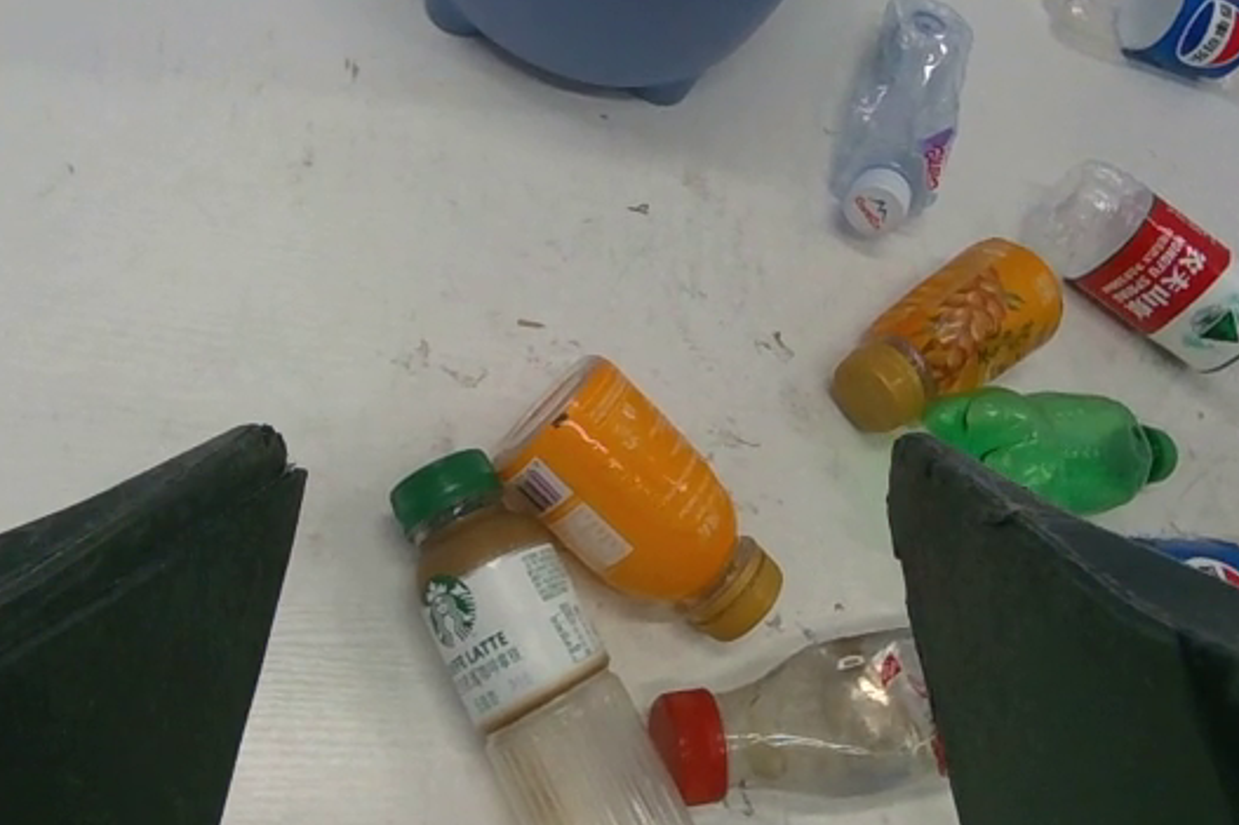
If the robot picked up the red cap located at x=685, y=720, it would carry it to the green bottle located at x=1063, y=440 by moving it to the right in the frame.
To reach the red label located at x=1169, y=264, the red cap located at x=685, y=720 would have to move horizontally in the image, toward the right.
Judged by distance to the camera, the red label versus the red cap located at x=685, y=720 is farther.
